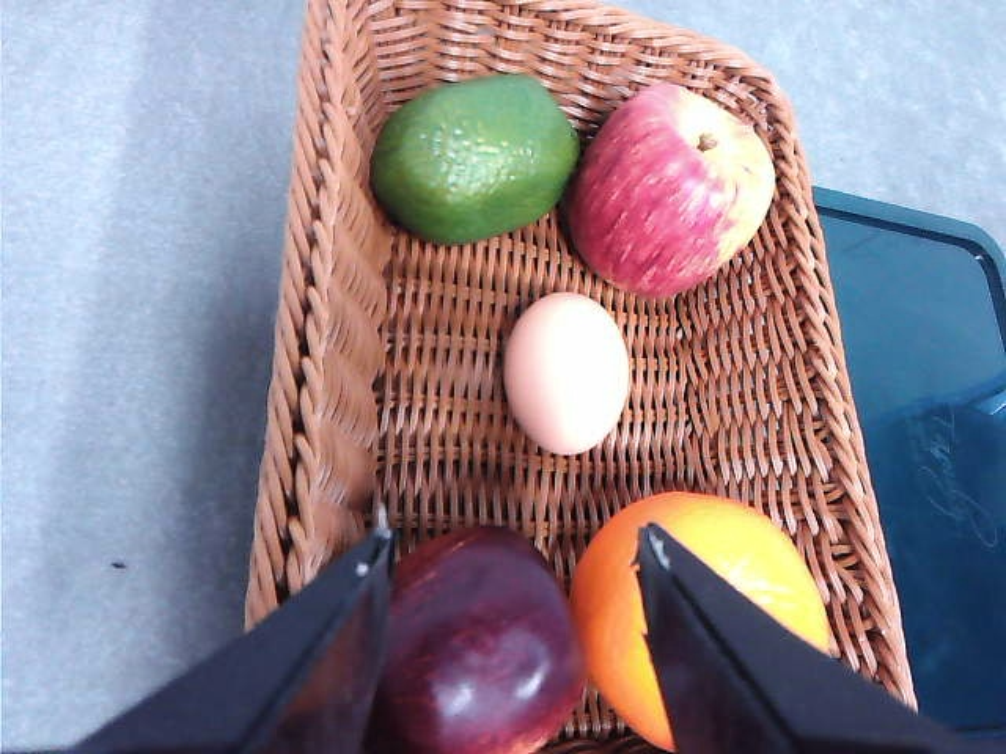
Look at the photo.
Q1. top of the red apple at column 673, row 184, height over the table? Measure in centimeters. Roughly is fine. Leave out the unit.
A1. 8

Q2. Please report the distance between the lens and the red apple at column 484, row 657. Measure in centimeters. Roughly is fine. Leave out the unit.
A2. 17

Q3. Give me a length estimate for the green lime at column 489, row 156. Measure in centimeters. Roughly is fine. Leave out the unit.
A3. 7

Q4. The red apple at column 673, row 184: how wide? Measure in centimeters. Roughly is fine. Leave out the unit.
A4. 7

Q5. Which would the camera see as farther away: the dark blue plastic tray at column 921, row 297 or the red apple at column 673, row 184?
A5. dark blue plastic tray

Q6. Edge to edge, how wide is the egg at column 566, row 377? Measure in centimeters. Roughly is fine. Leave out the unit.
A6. 4

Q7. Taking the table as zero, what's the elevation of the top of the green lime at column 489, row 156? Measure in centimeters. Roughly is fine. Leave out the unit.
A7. 7

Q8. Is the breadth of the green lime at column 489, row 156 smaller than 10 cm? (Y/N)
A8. Y

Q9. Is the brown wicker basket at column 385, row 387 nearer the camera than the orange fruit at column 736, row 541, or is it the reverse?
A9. orange fruit

